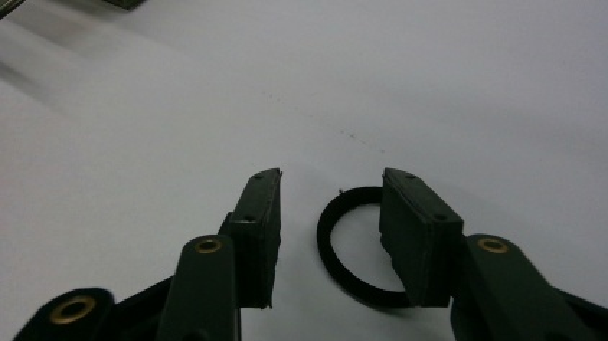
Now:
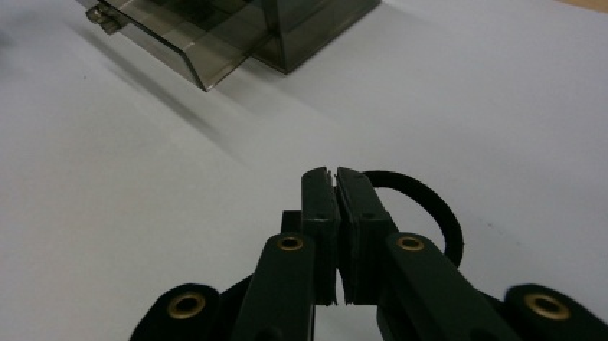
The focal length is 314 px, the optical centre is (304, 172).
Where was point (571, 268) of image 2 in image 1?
[440, 167]
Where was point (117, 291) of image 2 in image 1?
out of view
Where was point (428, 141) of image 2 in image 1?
[289, 57]
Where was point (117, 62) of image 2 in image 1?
out of view
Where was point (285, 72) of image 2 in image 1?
[127, 7]
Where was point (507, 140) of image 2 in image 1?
[378, 43]
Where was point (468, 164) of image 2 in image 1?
[333, 75]
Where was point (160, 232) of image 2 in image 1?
out of view
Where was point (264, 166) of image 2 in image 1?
[94, 114]
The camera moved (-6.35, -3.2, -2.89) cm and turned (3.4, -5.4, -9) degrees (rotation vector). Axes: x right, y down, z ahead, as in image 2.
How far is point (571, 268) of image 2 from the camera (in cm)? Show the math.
Match in image 1: (440, 167)
Lens distortion: small
Corrected for the turn = (440, 167) rotated by (-3.4, 5.4, 9) degrees = (475, 211)
Shift in x = 475 - 571 = -96 px
Pixels from centre = 475 - 304 = 171 px
Depth = (focal length × move right - pixels from centre × move ahead) / shift = (314 × (-6.35) - 171 × (-2.89)) / (-96) = (-1993.9 - (-494.19)) / (-96) = -1499.71 / (-96) = 15.6 cm
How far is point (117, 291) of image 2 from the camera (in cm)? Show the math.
Match in image 1: out of view, so can't triangulate
Depth ≈ 16.6 cm
